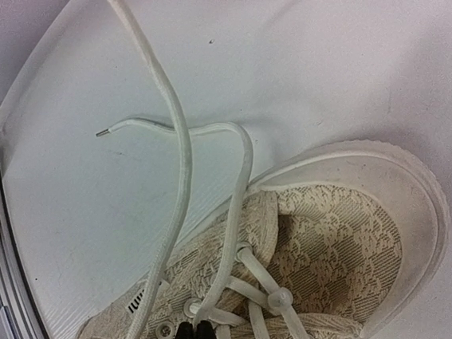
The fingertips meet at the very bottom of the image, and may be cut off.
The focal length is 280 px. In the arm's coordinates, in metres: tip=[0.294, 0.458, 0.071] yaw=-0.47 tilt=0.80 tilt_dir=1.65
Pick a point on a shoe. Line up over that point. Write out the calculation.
Shoe: pixel (344, 223)
Where the gripper would land: (202, 329)
Offset right in the image ≈ 0.051 m
Offset up in the image ≈ 0.038 m
Image right, in the arm's axes = (cos(yaw), sin(yaw)) = (cos(-0.47), sin(-0.47)) = (0.892, -0.453)
Image up, in the arm's axes = (-sin(yaw), cos(yaw)) = (0.453, 0.892)
Move = offset right * image right + offset up * image up = 0.051 * (0.892, -0.453) + 0.038 * (0.453, 0.892) = (0.063, 0.011) m
Goal = tip + move = (0.294, 0.458) + (0.063, 0.011) = (0.357, 0.469) m
Distance to move = sqrt(0.063^2 + 0.011^2) = 0.064 m
Lined up already (within 0.02 m)? 0.064 >= 0.02, so no
